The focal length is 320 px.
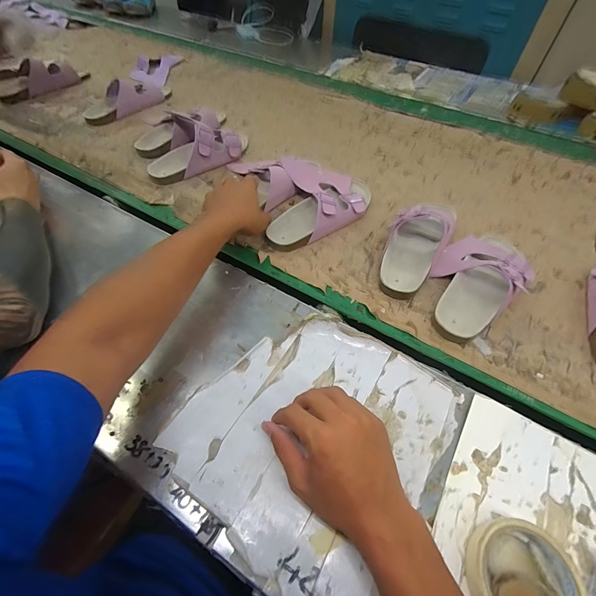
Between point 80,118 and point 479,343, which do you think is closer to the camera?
point 479,343

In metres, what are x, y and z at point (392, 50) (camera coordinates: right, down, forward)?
(0.378, -0.987, 1.275)

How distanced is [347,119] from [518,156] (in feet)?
1.369

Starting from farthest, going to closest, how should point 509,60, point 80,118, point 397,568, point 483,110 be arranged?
point 509,60 → point 483,110 → point 80,118 → point 397,568

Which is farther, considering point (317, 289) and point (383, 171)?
point (383, 171)

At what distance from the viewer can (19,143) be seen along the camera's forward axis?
718 mm

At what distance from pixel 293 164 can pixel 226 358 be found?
0.428 metres

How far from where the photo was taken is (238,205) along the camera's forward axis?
0.473 meters

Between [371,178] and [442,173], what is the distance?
0.156 m

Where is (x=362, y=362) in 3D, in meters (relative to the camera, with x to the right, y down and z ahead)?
(0.084, 0.084, 0.417)

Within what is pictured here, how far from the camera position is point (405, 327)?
46.1 centimetres

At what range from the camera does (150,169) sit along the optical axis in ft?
2.150

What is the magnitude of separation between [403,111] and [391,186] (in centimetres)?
37.4

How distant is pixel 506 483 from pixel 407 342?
0.615 ft

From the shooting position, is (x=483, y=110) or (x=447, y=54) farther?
(x=447, y=54)

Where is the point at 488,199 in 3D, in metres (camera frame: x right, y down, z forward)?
(0.380, -0.196, 0.639)

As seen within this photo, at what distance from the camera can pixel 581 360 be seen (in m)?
0.438

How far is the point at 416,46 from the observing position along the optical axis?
1.264m

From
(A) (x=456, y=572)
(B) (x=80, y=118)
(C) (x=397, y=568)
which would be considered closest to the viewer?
(C) (x=397, y=568)

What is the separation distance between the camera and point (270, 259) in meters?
0.535

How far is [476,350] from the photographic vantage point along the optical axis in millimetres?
443

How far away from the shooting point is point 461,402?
1.282ft

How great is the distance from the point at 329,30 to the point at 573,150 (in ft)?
3.226
